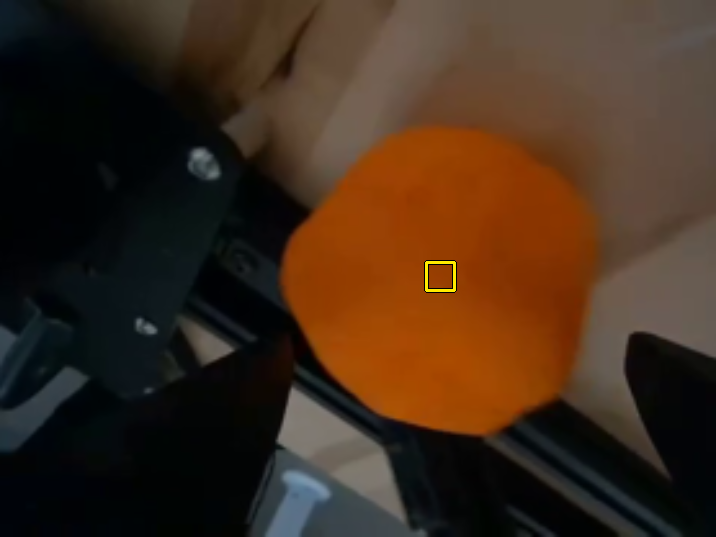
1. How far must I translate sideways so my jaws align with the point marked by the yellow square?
About 0.6 cm left.
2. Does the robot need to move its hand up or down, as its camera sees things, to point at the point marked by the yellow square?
Should be up.
